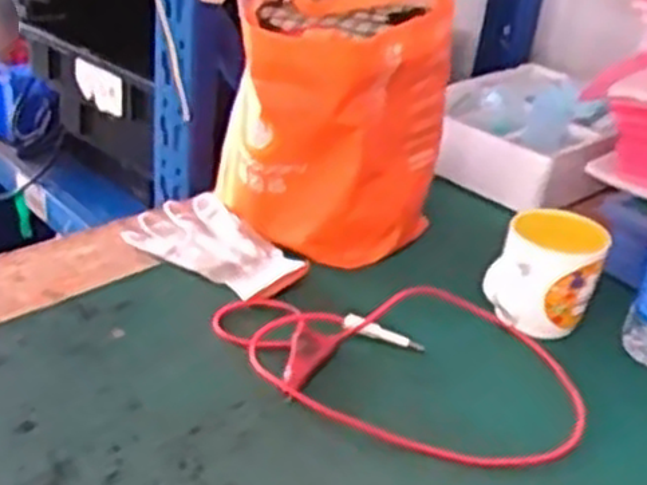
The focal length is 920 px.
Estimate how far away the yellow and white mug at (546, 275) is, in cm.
81.5
